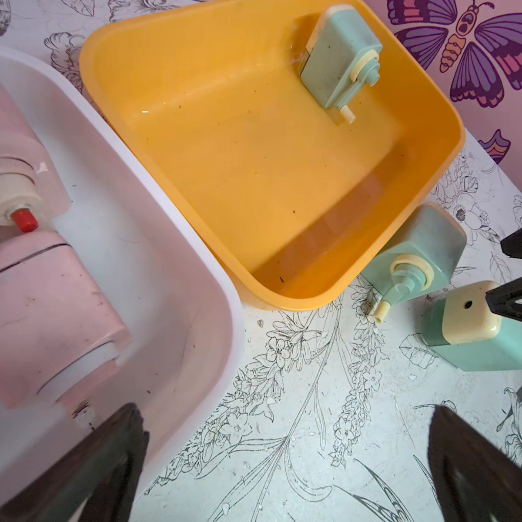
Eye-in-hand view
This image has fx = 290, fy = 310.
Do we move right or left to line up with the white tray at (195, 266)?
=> left
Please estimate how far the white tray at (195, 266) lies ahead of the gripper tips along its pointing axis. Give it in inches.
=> 4.0 in more.
